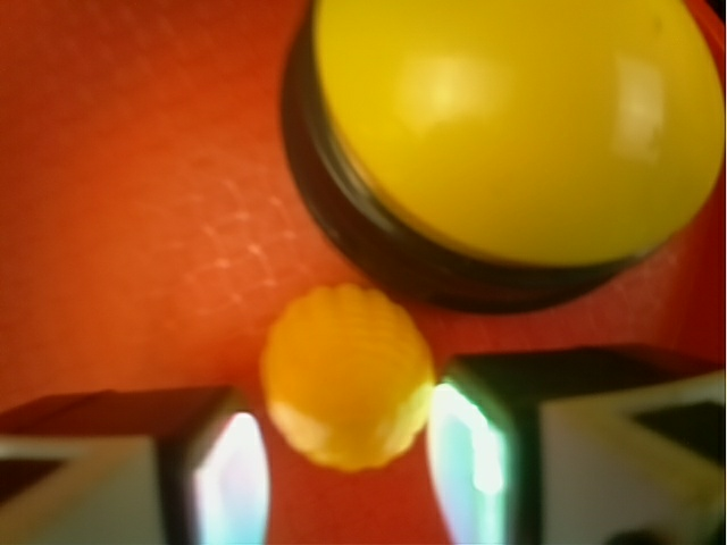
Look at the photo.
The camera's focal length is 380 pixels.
Depth estimate for the spot near (511, 126), please. Use mm. Tell me briefly.
=> Depth: 49 millimeters.
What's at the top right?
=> A shiny yellow dome with a black base.
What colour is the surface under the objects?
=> The surface is reddish-orange.
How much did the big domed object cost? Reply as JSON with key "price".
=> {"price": "can't tell from the photo"}
